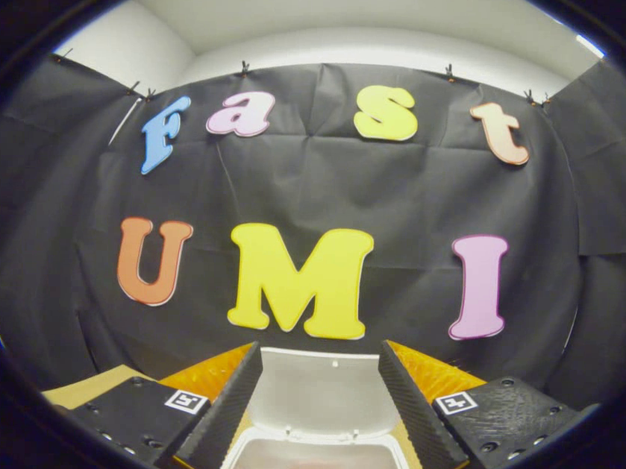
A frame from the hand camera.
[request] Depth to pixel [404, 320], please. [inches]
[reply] It's about 19.8 inches away.
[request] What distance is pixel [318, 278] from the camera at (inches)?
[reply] 21.7 inches from the camera.
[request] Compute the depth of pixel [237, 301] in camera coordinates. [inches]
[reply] The camera is 22.3 inches from pixel [237, 301].
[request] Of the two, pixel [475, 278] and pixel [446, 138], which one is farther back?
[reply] Pixel [446, 138] sits farther back.
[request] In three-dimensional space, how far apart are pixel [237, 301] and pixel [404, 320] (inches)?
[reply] 16.4 inches or so.
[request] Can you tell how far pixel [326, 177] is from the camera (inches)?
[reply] Its depth is about 23.4 inches.
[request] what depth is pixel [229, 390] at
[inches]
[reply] The camera is 3.2 inches from pixel [229, 390].
